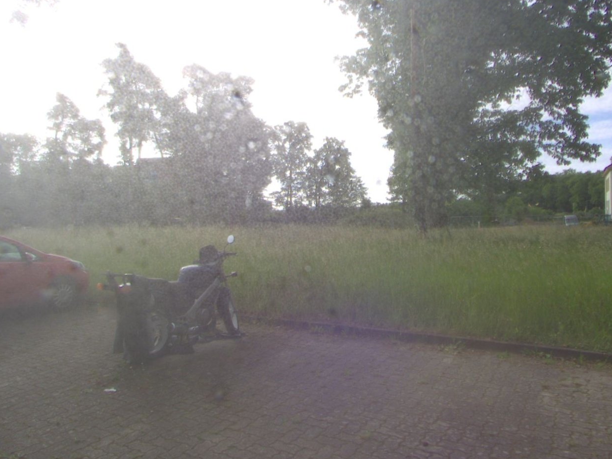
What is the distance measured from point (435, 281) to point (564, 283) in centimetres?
162

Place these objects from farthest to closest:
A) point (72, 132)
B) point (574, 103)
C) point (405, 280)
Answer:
point (72, 132) > point (574, 103) > point (405, 280)

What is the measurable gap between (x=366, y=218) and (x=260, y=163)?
24328 mm

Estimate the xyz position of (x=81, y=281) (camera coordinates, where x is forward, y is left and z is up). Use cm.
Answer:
(870, 407, -91)

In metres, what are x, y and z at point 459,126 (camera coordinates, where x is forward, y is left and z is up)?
(20.54, -6.44, 4.14)

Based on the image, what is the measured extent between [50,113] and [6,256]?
248 ft

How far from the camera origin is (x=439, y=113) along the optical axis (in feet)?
66.4

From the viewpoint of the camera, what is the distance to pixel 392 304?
6.89 m

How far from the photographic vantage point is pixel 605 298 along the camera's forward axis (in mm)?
6064

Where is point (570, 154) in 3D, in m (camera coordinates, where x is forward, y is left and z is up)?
(26.35, -14.14, 3.87)

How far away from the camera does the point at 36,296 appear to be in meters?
7.91

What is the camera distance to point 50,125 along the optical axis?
75.3 metres

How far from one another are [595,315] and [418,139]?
19.6m

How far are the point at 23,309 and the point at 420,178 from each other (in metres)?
16.0

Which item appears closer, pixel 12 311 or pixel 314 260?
pixel 314 260

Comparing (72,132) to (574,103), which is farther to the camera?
(72,132)

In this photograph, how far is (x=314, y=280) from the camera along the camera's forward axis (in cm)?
761

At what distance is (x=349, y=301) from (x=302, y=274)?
3.23 ft

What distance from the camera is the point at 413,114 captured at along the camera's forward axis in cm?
2002

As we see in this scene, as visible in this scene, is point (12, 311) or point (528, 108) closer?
point (12, 311)

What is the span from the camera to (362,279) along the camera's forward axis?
734 centimetres

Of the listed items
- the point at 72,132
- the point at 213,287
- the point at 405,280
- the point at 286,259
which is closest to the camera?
the point at 213,287

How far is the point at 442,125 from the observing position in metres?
19.7
